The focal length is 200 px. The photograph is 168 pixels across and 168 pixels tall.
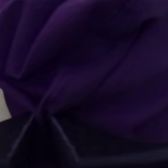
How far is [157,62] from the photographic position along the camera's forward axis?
0.14 meters

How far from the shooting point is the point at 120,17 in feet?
0.42

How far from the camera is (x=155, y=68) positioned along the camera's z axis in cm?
14.2

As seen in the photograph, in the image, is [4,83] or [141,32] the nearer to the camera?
[4,83]

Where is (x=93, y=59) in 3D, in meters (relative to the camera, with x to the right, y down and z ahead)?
(0.006, -0.016, 0.123)

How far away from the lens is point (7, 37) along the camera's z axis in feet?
0.36

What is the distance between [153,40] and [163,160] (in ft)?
0.38

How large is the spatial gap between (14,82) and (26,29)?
3.3 cm

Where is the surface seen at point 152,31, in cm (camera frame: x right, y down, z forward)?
(5.5, -3.8, 14.2)

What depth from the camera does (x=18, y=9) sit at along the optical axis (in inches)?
4.29

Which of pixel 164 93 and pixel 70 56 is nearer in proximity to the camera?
pixel 70 56

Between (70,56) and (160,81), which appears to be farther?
(160,81)

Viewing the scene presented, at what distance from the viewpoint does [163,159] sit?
44 mm

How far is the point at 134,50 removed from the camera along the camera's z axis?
134 millimetres

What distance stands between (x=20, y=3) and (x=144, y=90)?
10.8 cm

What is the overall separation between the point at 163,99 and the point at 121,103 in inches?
1.69

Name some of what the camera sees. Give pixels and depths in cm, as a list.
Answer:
- shirt (122, 44): 13.2 cm

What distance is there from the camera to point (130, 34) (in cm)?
13.4
